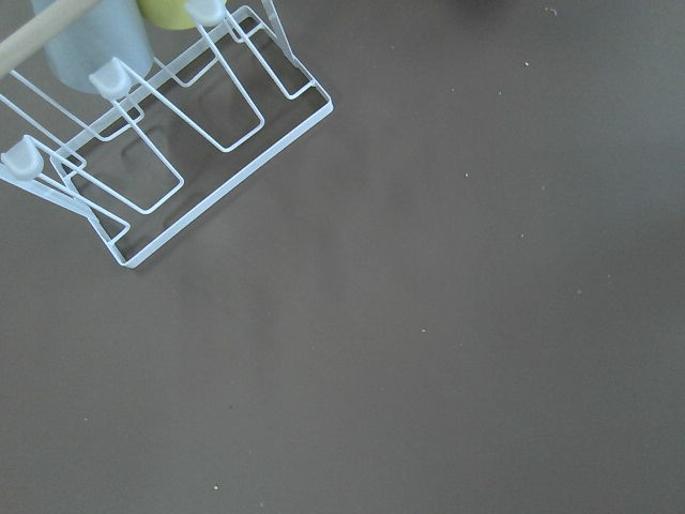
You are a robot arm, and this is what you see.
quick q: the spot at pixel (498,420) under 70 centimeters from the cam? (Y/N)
Y

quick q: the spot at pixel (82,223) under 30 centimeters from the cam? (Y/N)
N

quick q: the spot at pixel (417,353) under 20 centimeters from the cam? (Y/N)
N

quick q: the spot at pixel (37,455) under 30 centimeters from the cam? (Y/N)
N

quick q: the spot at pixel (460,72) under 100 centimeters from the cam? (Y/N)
Y

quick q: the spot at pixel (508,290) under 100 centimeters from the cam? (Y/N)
Y

